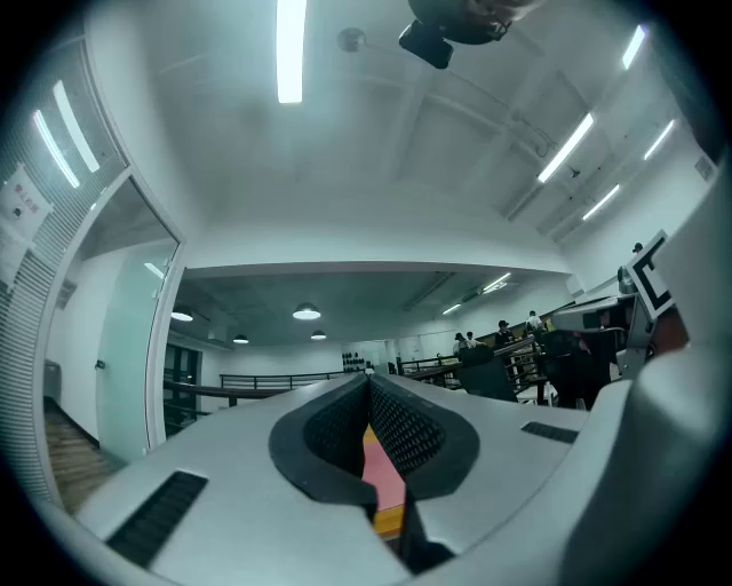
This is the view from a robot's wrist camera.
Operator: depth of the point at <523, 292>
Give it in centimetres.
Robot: Maybe 489.2 cm.
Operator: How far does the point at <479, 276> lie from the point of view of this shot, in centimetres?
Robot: Somewhere near 529.8 cm.
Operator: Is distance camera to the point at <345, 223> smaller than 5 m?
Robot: yes
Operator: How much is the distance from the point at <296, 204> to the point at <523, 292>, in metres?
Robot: Straight line: 7.207 m.
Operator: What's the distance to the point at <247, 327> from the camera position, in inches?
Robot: About 214.9 in from the camera.
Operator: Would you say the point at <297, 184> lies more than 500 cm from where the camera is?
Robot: no
